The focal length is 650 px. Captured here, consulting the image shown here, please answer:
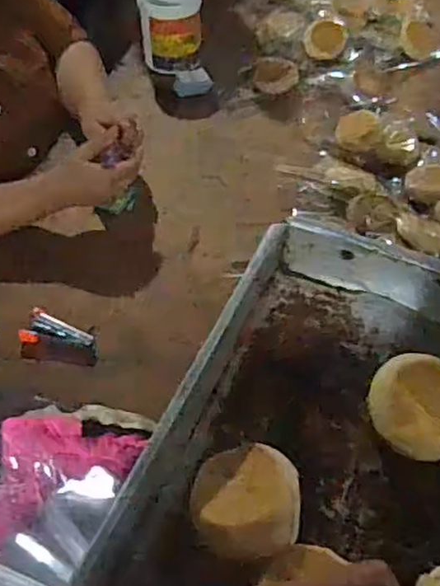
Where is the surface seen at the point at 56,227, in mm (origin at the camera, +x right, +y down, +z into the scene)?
(-241, -97, 959)

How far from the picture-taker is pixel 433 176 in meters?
1.017

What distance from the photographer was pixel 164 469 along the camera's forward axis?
47.1 centimetres

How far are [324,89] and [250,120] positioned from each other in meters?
0.175

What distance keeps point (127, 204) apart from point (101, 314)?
0.211 metres

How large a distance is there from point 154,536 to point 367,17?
3.620 feet

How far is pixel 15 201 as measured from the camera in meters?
0.931

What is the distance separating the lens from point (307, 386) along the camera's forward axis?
513 mm

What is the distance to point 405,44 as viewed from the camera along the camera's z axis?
1.223 meters

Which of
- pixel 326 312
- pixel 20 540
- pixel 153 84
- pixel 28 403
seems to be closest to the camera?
pixel 326 312

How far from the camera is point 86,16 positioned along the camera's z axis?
1.625 meters

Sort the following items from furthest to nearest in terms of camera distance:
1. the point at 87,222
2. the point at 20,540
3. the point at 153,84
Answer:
1. the point at 153,84
2. the point at 87,222
3. the point at 20,540

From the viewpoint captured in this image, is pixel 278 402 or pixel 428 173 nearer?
pixel 278 402

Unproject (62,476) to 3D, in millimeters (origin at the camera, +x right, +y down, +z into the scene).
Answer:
(-161, 187, 667)

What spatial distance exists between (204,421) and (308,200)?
560 millimetres

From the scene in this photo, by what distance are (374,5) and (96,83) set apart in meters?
0.564

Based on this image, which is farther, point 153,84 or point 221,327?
point 153,84

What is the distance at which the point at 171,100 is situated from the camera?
3.680 ft

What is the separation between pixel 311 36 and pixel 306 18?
51mm

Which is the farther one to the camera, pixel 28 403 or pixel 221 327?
pixel 28 403

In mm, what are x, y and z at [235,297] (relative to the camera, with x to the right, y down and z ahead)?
(12, 3, 493)

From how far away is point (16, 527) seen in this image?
0.656 meters

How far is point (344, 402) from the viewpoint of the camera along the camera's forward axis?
50.4 centimetres
